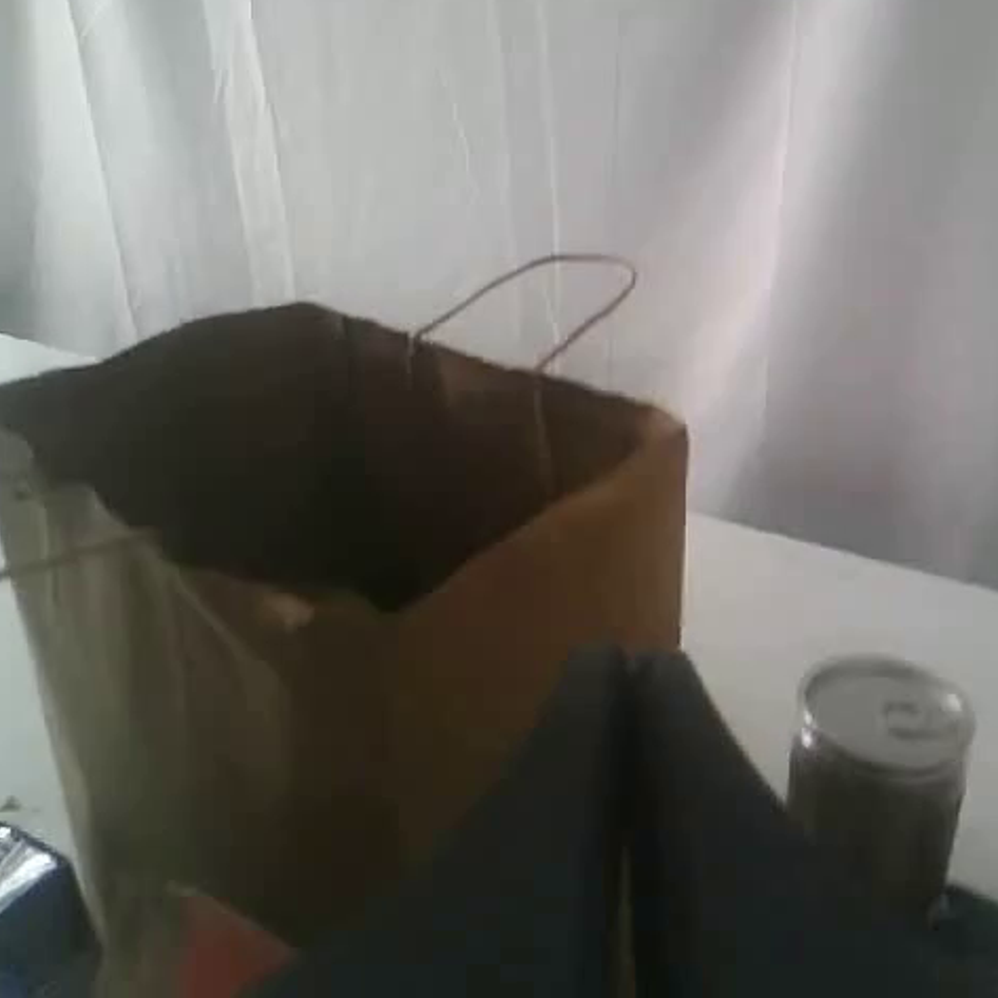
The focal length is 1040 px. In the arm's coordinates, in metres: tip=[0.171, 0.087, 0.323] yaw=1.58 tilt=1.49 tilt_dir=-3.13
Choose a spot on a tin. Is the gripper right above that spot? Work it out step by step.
Tin: pixel (878, 779)
Spot straight below the gripper: below the image
Gap right in the image ~ 0.098 m
Gap up in the image ~ 0.226 m
Image right, in the arm's axes = (cos(yaw), sin(yaw)) = (cos(1.58), sin(1.58)) = (-0.009, 1.000)
Image up, in the arm's axes = (-sin(yaw), cos(yaw)) = (-1.000, -0.009)
Move = gap right * image right + gap up * image up = 0.098 * (-0.009, 1.000) + 0.226 * (-1.000, -0.009) = (-0.227, 0.096) m
New position = tip + move = (0.171, 0.087) + (-0.227, 0.096) = (-0.056, 0.183) m
Length of the move = sqrt((-0.227)**2 + 0.096**2) = 0.246 m
Lined up (within 0.02 m)? 0.246 >= 0.02, so no
